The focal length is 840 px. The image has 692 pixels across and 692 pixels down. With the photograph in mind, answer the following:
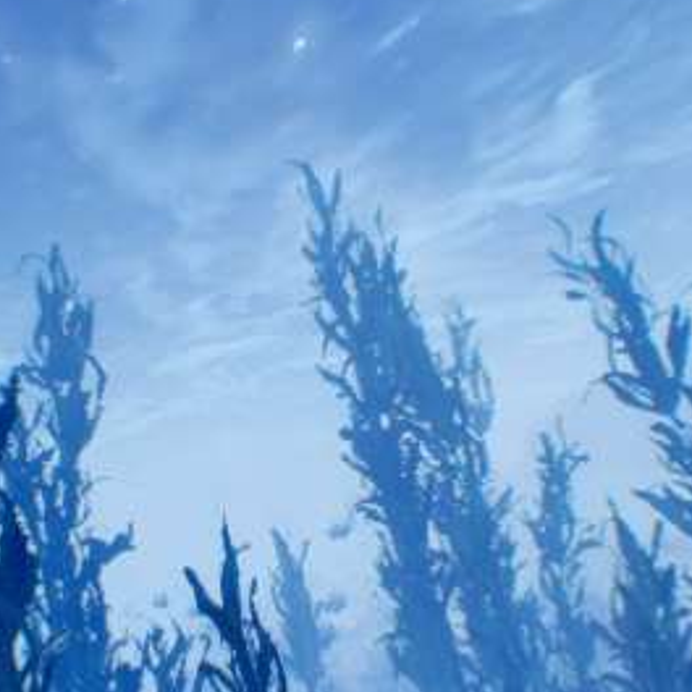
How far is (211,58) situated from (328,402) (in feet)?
121

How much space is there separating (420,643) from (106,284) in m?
15.6

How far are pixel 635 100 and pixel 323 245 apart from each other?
1207cm

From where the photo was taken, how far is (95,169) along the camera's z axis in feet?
53.3

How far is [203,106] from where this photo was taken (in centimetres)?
1525

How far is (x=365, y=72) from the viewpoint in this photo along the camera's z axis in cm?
1575

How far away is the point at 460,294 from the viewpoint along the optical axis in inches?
1289

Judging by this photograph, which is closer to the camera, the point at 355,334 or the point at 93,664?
the point at 93,664

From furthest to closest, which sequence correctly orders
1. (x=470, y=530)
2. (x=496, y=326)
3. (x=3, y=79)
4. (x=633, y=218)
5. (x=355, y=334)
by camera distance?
1. (x=496, y=326)
2. (x=633, y=218)
3. (x=3, y=79)
4. (x=355, y=334)
5. (x=470, y=530)

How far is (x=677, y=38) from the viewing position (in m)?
17.8

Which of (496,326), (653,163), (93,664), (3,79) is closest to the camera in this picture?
(93,664)

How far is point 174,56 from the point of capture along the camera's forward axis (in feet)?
44.7

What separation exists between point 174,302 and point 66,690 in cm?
1841

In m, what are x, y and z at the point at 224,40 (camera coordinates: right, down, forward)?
(-2.01, -4.62, 13.65)

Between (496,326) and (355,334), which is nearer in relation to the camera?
(355,334)

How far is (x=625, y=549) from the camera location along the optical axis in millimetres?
8003

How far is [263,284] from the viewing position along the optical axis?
25600 millimetres

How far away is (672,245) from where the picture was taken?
33.4 metres

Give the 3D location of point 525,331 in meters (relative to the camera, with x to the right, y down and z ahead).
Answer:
(8.37, -0.35, 42.94)

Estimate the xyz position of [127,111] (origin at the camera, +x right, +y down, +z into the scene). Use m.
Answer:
(-3.86, -3.93, 14.70)

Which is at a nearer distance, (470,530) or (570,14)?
(470,530)

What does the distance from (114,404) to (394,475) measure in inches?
1147

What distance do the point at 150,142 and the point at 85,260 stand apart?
544 centimetres
